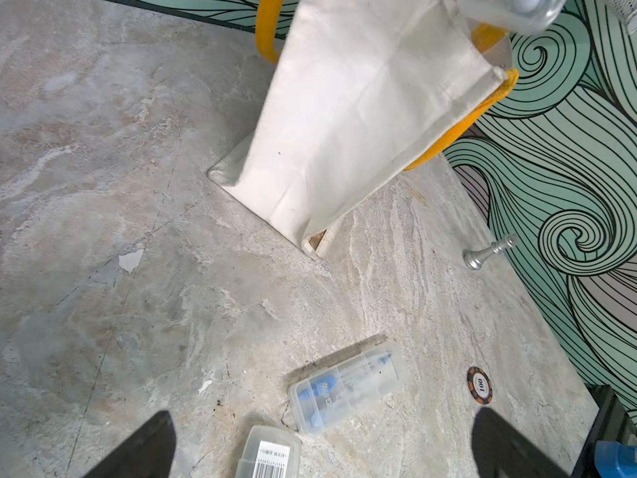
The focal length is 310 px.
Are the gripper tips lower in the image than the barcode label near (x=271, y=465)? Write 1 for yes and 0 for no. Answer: 0.
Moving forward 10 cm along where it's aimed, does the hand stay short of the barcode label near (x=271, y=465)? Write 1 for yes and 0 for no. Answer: 0
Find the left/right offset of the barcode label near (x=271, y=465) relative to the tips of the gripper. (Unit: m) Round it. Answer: 0.04 m to the left, roughly.
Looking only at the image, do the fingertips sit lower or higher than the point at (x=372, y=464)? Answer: In the image, the fingertips appear higher than the point at (x=372, y=464).
